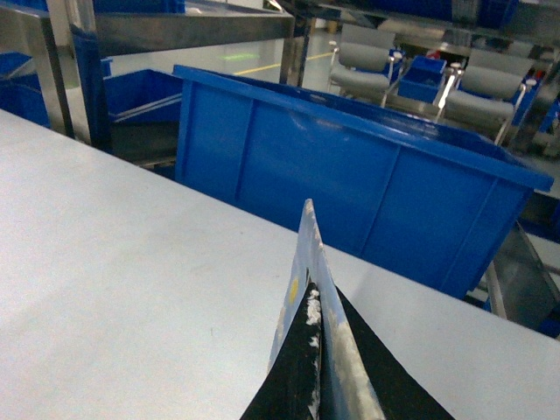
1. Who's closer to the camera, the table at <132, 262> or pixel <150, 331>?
pixel <150, 331>
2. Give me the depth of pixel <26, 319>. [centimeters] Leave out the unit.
25.7
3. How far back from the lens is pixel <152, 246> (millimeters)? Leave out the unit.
346
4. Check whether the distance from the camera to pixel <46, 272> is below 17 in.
yes
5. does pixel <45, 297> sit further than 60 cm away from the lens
no
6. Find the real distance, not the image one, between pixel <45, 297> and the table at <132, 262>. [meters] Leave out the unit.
0.071
